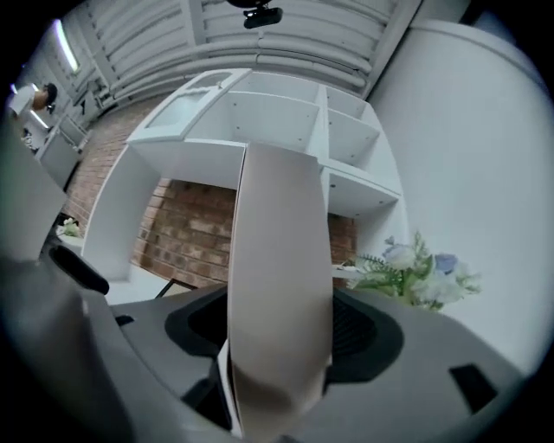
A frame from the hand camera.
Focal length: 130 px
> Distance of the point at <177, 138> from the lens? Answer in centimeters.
27.4 cm
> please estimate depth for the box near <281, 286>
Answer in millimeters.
63 mm
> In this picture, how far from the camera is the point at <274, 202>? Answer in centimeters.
7.9 cm
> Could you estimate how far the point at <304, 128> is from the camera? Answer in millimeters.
510 mm
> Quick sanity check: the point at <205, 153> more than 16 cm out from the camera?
Yes
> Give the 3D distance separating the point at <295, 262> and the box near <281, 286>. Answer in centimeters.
1.5 cm
